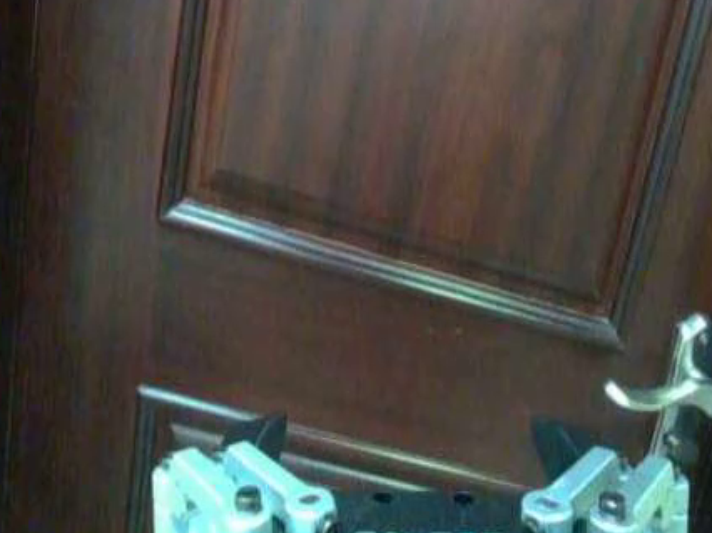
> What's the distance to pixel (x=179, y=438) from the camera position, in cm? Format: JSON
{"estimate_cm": 57.0}
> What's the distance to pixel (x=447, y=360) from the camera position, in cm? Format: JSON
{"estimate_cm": 55.2}
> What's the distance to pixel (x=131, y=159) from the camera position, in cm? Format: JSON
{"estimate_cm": 52.4}
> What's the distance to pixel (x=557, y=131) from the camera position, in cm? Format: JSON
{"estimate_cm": 51.4}
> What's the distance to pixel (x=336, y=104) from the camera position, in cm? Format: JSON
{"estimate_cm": 51.6}
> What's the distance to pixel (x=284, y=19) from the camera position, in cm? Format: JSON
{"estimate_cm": 50.4}
